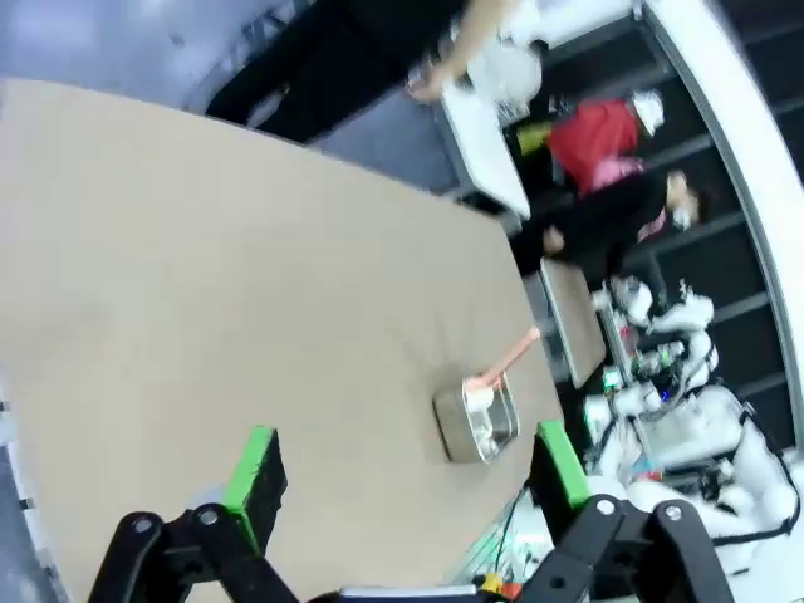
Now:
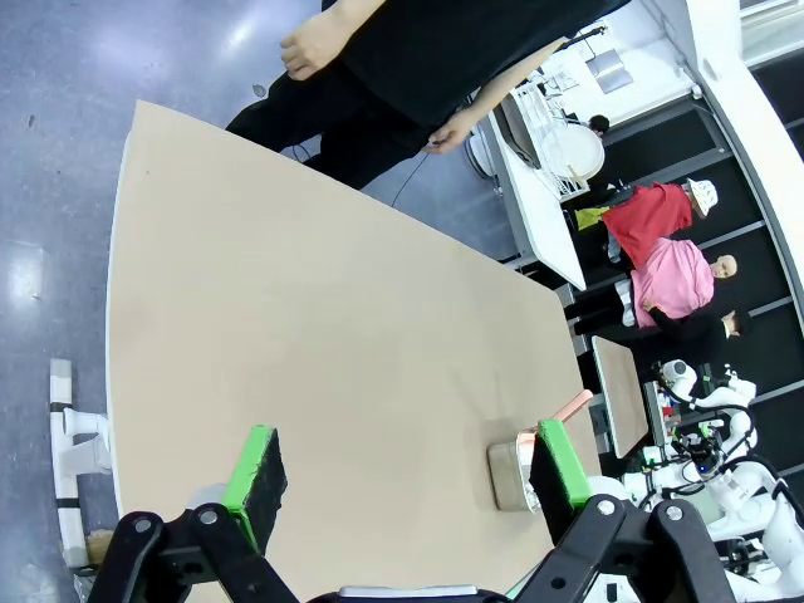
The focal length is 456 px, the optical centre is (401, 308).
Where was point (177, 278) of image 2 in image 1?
[66, 270]
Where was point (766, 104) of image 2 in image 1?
[711, 25]
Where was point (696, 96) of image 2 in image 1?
[637, 17]
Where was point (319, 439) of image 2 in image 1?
[243, 419]
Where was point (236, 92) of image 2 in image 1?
[150, 45]
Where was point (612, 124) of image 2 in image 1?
[551, 48]
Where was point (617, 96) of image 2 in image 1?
[554, 18]
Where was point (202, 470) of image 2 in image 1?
[119, 476]
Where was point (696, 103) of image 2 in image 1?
[637, 24]
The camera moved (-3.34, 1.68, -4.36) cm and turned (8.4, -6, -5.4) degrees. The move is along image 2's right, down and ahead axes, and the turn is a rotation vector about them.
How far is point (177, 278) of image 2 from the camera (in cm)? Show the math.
In image 1: (66, 270)
Lens distortion: too large to triangulate
Depth ≈ 35.0 cm
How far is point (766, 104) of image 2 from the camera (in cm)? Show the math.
In image 1: (711, 25)
Lens distortion: too large to triangulate
Depth ≈ 261.3 cm
